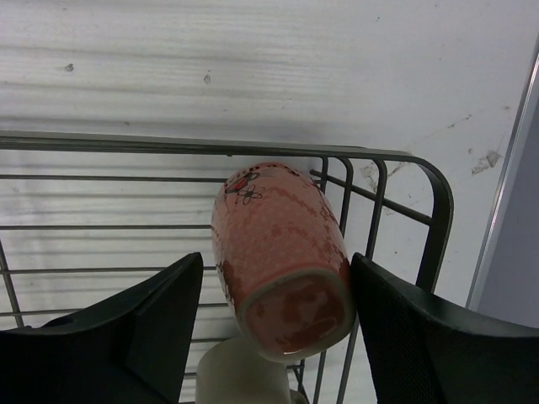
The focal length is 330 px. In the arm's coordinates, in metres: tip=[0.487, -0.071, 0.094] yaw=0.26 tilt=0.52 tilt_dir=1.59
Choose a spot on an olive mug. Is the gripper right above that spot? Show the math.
Olive mug: at (244, 374)
Spot straight below the gripper: (273, 246)
Error right in the image ≈ -0.015 m
Error up in the image ≈ -0.104 m
Image right, in the arm's axes = (cos(yaw), sin(yaw)) = (cos(0.26), sin(0.26)) = (0.966, 0.257)
Image up, in the arm's axes = (-sin(yaw), cos(yaw)) = (-0.257, 0.966)
Move = error right × image right + error up × image up = -0.015 × (0.966, 0.257) + (-0.104) × (-0.257, 0.966) = (0.012, -0.104) m
Goal = tip + move = (0.487, -0.071) + (0.012, -0.104) = (0.499, -0.175) m
Distance to move = √(0.012² + (-0.104)²) = 0.105 m
Lined up (within 0.02 m)? 0.105 ≥ 0.02, so no
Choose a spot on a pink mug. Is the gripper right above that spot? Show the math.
Pink mug: at (282, 252)
Spot straight below the gripper: (273, 246)
Error right in the image ≈ -0.001 m
Error up in the image ≈ 0.014 m
Image right, in the arm's axes = (cos(yaw), sin(yaw)) = (cos(0.26), sin(0.26)) = (0.966, 0.257)
Image up, in the arm's axes = (-sin(yaw), cos(yaw)) = (-0.257, 0.966)
Move = error right × image right + error up × image up = -0.001 × (0.966, 0.257) + 0.014 × (-0.257, 0.966) = (-0.005, 0.013) m
Goal = tip + move = (0.487, -0.071) + (-0.005, 0.013) = (0.482, -0.058) m
Distance to move = √((-0.005)² + 0.013²) = 0.014 m
Lined up (within 0.02 m)? 0.014 < 0.02, so yes
